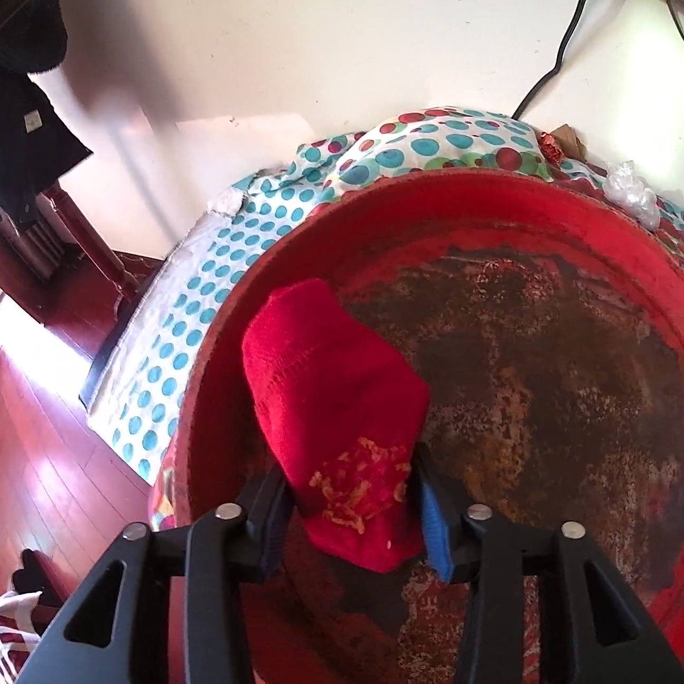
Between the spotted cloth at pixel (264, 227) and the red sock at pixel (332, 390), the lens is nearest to the red sock.
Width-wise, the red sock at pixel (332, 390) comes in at 5.6 cm.
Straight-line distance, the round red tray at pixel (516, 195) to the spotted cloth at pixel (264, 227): 38.6 cm.
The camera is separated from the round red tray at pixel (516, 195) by 17.9 cm.
